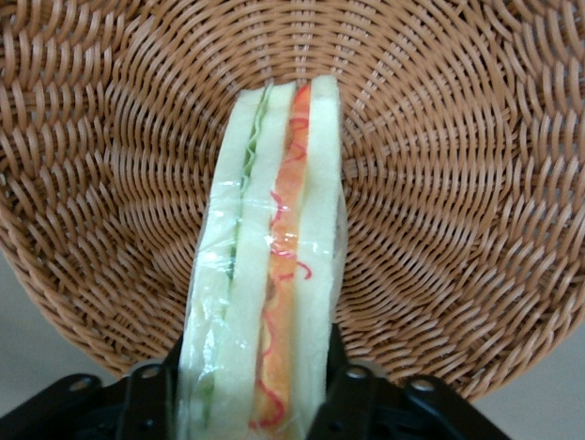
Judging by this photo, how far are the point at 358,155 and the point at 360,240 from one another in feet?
0.16

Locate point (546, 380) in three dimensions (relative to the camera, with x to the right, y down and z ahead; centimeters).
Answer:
(17.3, 10.9, 24.6)

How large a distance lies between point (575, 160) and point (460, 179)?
0.05 meters

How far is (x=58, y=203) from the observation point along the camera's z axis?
0.606ft

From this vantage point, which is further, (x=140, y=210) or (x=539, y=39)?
(x=140, y=210)

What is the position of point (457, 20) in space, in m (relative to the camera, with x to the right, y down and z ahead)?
(0.076, -0.091, 0.167)

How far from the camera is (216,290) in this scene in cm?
12.4

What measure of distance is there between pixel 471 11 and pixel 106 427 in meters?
0.21

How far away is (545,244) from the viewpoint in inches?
7.09

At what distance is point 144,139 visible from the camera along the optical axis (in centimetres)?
19.1

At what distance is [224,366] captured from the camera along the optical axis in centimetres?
11.5

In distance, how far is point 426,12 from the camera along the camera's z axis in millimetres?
170

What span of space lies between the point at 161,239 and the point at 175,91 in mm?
82

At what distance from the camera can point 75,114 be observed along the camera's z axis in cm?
18.0

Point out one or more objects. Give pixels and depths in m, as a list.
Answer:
- basket (458, 180): 0.193 m
- sandwich (269, 256): 0.126 m

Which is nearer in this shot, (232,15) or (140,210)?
(232,15)

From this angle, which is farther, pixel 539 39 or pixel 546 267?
pixel 546 267

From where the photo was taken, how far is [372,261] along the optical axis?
0.21m
